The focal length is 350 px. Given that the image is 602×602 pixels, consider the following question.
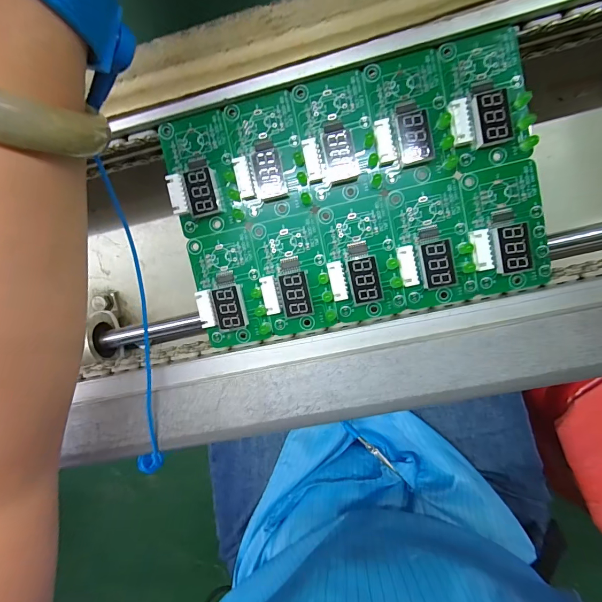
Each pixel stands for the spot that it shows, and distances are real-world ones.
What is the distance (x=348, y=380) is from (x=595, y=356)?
0.119m

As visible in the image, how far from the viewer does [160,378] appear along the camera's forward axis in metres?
0.197

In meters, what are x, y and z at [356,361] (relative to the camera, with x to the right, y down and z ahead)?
(0.029, 0.031, 0.179)

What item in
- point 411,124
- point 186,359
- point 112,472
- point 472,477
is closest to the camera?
point 411,124

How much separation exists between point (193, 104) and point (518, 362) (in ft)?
0.686

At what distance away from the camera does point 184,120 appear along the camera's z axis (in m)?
0.183

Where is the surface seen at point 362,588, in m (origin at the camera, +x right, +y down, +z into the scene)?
(0.034, 0.157, 0.190)

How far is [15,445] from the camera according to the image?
0.417 feet

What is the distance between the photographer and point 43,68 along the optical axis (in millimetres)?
94

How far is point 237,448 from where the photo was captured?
1.193 ft

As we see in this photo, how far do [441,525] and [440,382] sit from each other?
17.5 centimetres

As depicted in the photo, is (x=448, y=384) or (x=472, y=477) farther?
(x=472, y=477)

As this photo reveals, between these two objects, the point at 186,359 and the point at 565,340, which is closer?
the point at 565,340

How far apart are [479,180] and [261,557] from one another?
35.5cm

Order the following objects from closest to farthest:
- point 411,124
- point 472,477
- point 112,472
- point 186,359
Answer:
point 411,124
point 186,359
point 472,477
point 112,472

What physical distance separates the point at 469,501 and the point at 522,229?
245mm

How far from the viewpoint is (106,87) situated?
13.8 cm

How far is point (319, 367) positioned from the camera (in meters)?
0.180

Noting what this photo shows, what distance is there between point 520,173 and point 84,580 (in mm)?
1384

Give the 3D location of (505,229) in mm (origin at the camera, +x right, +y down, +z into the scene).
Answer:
(100, -35, 169)

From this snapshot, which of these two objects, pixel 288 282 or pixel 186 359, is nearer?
pixel 288 282

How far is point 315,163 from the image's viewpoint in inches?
6.89

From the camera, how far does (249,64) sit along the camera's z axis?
16.7cm
